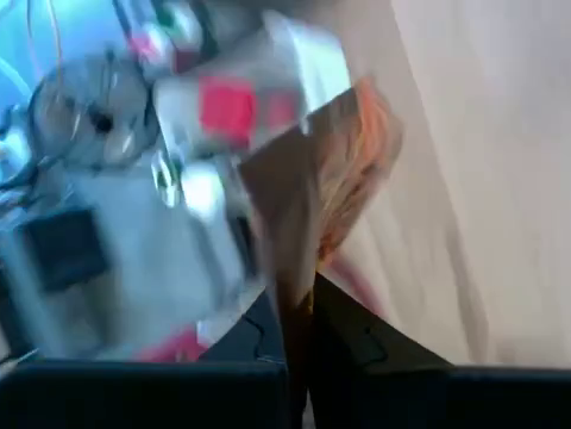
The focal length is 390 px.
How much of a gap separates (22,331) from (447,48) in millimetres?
2993

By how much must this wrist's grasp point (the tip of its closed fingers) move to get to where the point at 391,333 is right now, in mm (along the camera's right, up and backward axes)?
(16, -1, 41)

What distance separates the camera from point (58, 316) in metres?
2.683

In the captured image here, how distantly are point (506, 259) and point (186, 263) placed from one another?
1.907m

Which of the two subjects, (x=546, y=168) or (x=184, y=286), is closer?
(x=546, y=168)

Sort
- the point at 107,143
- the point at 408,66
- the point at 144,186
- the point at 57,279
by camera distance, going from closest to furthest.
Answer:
the point at 408,66, the point at 107,143, the point at 144,186, the point at 57,279

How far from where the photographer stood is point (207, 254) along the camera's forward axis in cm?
192.7

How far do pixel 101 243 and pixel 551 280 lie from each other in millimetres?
2755

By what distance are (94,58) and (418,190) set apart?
167.9 centimetres

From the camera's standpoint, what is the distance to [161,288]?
231.0 cm

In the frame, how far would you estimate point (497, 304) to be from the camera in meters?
0.328

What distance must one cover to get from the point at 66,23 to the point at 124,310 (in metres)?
1.921

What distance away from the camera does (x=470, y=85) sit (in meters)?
0.298

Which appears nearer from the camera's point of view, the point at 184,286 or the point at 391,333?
the point at 391,333

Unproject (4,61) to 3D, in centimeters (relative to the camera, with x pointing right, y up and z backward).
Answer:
(-223.4, 121.5, -288.8)

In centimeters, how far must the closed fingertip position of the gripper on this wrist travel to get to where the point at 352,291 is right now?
31.3

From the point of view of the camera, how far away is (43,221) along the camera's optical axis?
7.843 ft

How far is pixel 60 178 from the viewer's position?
281.3 cm

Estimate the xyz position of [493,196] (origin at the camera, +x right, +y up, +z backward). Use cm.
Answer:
(16.0, 1.4, -30.9)

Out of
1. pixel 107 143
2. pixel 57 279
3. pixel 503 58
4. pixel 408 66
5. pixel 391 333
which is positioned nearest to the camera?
pixel 391 333

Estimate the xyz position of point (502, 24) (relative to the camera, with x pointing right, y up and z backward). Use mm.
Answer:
(150, 132, -277)

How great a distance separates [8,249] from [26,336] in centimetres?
60.1

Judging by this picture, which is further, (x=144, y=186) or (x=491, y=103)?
(x=144, y=186)

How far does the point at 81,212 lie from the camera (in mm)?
2560

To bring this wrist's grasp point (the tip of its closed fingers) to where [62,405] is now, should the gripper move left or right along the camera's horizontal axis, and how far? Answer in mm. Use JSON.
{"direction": "left", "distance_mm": 23}

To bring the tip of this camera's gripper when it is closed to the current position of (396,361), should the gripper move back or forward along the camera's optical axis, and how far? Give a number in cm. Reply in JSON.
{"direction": "back", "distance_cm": 5.1}

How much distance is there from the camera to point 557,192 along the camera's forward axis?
11.15 inches
